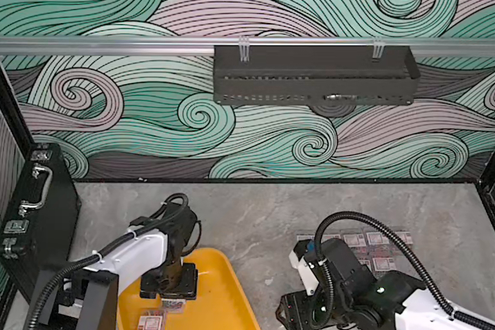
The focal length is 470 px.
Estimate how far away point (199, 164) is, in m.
1.232
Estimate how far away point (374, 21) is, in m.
0.950
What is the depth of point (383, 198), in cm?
120.8
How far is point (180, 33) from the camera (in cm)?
97.2
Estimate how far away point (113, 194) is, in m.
1.211
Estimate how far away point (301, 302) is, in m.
0.745
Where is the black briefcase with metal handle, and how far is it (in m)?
(34, 246), 0.868 m
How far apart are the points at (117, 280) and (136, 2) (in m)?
0.628
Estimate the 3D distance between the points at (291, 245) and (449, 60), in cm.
53.5
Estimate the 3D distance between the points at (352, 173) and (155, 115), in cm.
53.7
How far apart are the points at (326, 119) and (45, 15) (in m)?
0.661
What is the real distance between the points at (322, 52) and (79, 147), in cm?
65.0
